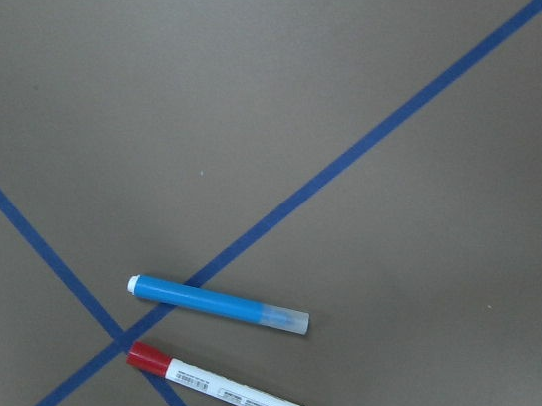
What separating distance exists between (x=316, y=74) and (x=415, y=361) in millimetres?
224

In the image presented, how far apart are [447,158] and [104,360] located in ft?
0.97

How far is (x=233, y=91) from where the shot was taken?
33.8 centimetres

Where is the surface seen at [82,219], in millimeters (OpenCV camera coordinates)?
(-140, 13, 340)

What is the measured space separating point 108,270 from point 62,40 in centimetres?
17.2

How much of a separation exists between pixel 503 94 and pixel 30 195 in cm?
35.5

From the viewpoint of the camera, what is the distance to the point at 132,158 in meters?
0.34

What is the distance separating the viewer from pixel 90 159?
340 mm

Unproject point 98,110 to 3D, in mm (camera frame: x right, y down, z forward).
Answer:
(-127, -68, 339)

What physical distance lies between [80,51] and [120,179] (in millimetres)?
97

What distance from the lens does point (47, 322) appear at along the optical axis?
34.1cm

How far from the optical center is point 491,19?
33.6 cm

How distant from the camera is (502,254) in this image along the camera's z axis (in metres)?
0.34

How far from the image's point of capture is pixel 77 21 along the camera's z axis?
0.34m

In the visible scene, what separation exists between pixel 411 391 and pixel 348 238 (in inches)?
4.87

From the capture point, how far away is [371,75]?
1.107 feet

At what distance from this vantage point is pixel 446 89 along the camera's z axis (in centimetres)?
33.7

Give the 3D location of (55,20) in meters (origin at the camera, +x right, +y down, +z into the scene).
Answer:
(-0.157, -0.133, 0.339)
